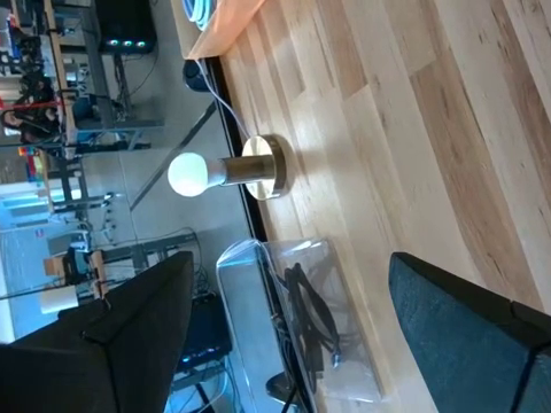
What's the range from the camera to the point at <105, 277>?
~2.96 m

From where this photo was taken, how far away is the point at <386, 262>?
~0.40 m

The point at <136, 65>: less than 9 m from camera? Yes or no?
yes

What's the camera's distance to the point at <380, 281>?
~0.41 m

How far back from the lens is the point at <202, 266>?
~3.12 m

